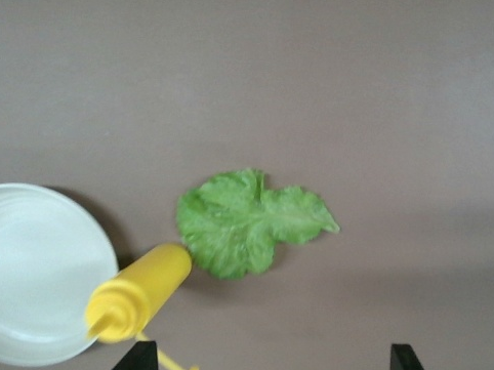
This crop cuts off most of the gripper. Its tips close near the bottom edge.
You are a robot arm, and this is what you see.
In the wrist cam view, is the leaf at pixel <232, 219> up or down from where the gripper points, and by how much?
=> Up by 0.018 meters.
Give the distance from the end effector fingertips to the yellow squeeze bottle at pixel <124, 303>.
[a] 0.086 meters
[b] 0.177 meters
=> b
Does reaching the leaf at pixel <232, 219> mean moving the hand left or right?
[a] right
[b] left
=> b
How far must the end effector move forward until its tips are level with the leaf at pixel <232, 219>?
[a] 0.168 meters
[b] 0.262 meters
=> b
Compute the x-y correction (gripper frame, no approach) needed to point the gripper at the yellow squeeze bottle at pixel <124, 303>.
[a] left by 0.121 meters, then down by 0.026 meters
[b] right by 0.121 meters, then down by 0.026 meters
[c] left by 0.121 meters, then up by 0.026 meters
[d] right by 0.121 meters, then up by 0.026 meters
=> a
